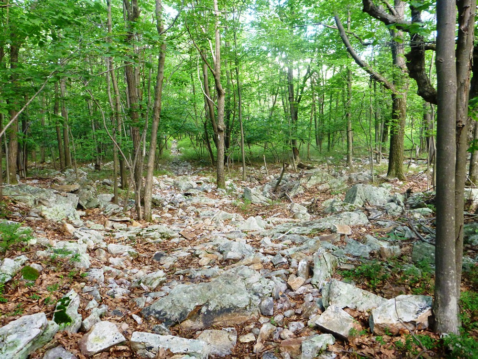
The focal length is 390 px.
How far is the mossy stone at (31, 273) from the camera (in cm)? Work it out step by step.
Edges: (21, 273), (39, 273)
True size ≈ 21.1 cm
Apparent size = 39 − 21 = 18 px
Depth = focal length × true size / apparent size = 390 × 21.1 / 18 = 457.2 cm
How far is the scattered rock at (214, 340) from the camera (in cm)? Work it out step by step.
Edges: (196, 338), (236, 338)
True size ≈ 30.3 cm
Apparent size = 236 − 196 = 40 px
Depth = focal length × true size / apparent size = 390 × 30.3 / 40 = 295.4 cm
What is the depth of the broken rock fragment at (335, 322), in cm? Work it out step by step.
Edges: (322, 312), (355, 337)
True size ≈ 33.0 cm
Apparent size = √((355 − 322)² + (337 − 312)²) = 41 px
Depth = focal length × true size / apparent size = 390 × 33.0 / 41 = 313.9 cm
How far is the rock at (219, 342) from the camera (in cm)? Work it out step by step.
Edges: (196, 338), (236, 338)
True size ≈ 30.2 cm
Apparent size = 236 − 196 = 40 px
Depth = focal length × true size / apparent size = 390 × 30.2 / 40 = 294.4 cm
